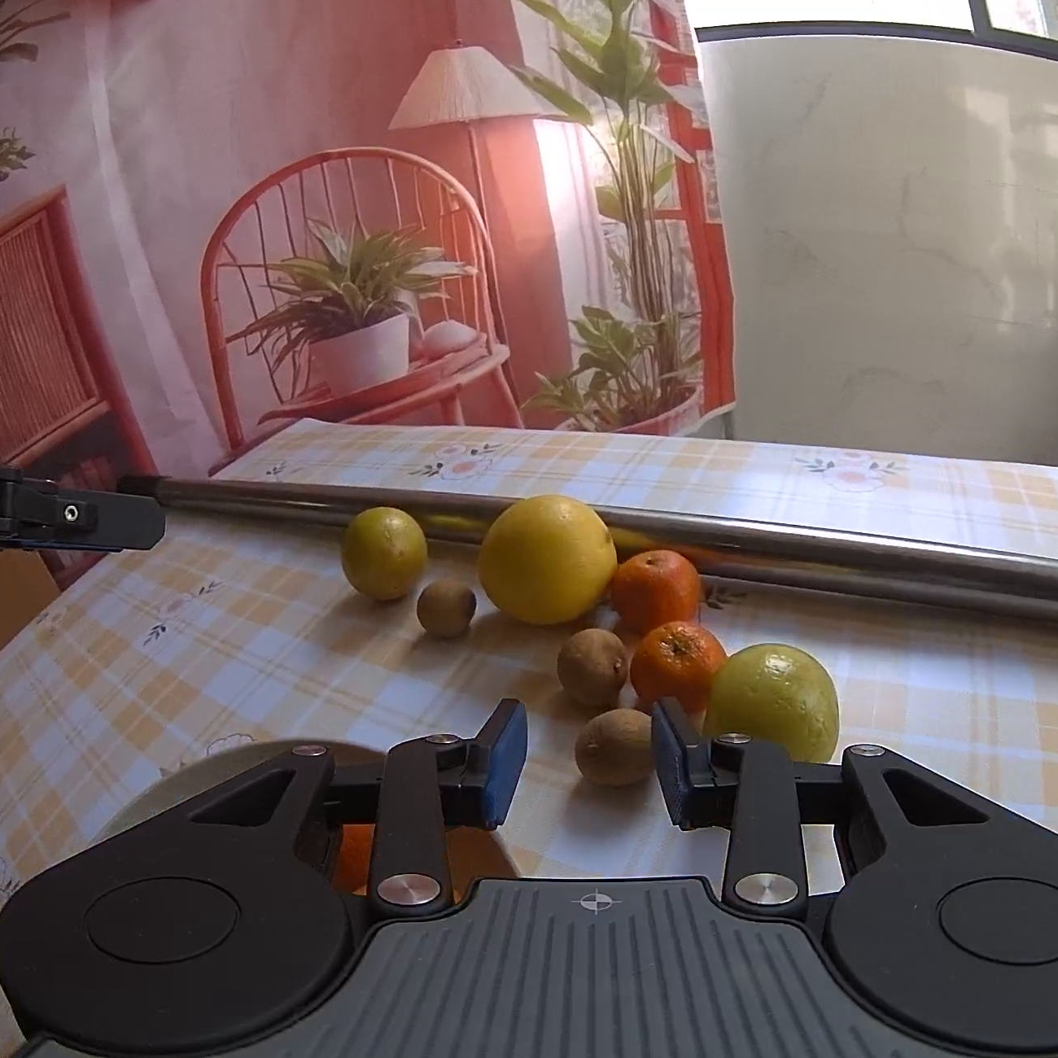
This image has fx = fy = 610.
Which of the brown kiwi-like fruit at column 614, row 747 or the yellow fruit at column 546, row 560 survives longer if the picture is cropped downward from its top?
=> the brown kiwi-like fruit
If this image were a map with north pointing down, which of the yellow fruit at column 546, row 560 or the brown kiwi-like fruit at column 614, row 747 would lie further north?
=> the brown kiwi-like fruit
